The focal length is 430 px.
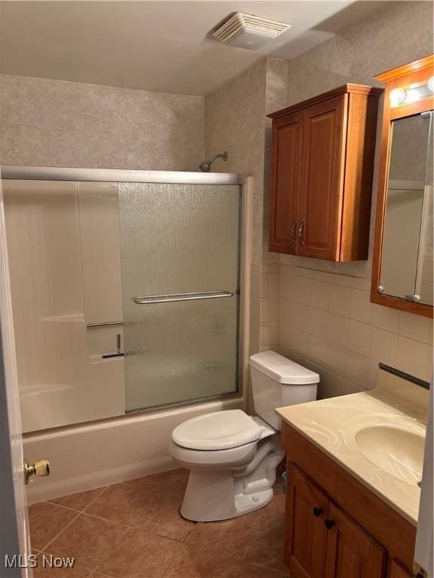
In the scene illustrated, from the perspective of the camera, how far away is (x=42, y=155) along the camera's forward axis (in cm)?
278

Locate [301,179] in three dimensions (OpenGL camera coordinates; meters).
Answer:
(0.42, 0.54, -2.12)

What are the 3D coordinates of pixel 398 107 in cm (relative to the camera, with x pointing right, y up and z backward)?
(70, 70, -167)

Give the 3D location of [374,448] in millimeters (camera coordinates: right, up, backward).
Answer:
(586, -597, -1601)

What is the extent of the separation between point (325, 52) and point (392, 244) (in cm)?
111

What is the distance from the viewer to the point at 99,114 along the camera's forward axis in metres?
2.87

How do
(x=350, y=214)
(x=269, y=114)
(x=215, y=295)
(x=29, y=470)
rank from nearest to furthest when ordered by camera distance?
(x=29, y=470) → (x=350, y=214) → (x=269, y=114) → (x=215, y=295)

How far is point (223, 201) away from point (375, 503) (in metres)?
1.90

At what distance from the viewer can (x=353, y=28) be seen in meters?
1.97

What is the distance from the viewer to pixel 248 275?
2.76 meters

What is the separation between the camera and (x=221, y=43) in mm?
2156

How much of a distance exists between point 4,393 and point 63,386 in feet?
7.59

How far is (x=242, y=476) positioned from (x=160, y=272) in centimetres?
123

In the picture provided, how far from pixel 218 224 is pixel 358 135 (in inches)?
42.1

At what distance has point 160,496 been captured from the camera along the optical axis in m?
2.44

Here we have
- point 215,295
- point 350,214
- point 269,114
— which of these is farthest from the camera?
point 215,295

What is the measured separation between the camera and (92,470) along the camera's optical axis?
8.19ft

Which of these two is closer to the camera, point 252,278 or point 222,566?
point 222,566

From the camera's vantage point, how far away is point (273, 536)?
2.11 m

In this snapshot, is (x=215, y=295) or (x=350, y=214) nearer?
(x=350, y=214)

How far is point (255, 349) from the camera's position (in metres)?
2.77

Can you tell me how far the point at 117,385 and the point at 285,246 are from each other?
143 cm

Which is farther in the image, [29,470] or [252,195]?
[252,195]
